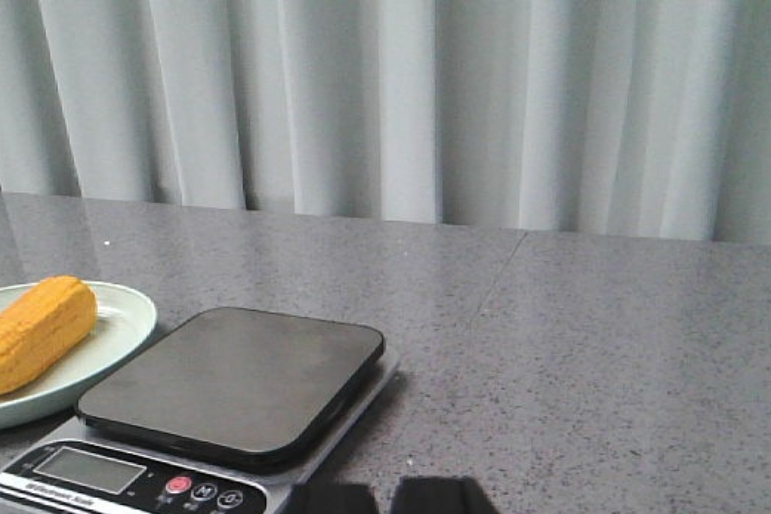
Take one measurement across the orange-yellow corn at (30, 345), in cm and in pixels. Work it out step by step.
Physical size ≈ 5.0 cm
Edges: (4, 310), (47, 368)
Size in pixels = √((47 − 4)² + (368 − 310)²) = 72 px
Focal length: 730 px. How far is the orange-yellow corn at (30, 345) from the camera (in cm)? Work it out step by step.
Depth = focal length × physical size ÷ size in pixels = 730 × 5.0 ÷ 72 = 50.7 cm
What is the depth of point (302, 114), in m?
0.765
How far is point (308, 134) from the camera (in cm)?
77.8
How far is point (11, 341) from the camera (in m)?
0.463
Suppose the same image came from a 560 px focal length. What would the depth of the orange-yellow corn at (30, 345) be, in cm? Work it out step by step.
Depth = focal length × physical size ÷ size in pixels = 560 × 5.0 ÷ 72 = 38.9 cm
